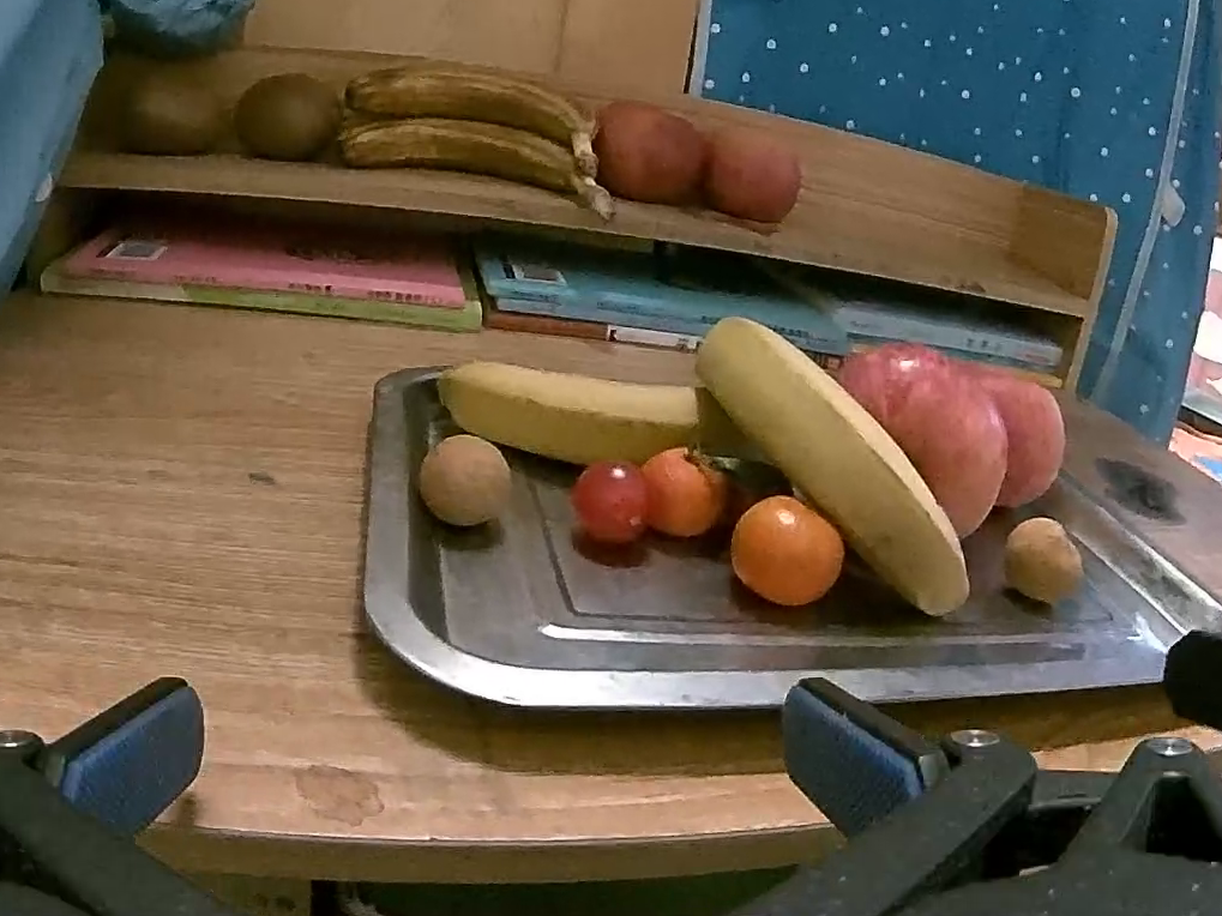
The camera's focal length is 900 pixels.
Operator: What's the range from the camera to the metal tray? Answer in mm.
Robot: Approx. 226mm.
Operator: Check whether the small red tomato at column 612, row 495 measures more than 50mm from side to side. Return a boolean.
Robot: False
Operator: Taking depth into account, what's the distance between the orange fruit at column 784, row 550 and the metal tray at column 512, row 615? Answer in mm.
Robot: Approx. 78mm.
